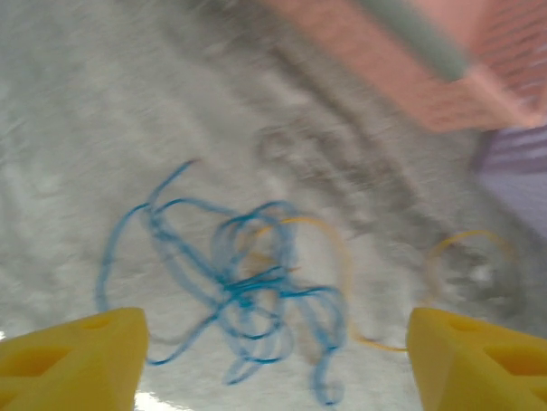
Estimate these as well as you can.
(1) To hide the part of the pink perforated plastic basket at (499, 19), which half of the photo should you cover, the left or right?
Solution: right
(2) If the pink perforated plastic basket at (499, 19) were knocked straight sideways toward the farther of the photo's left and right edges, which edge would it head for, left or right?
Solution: left
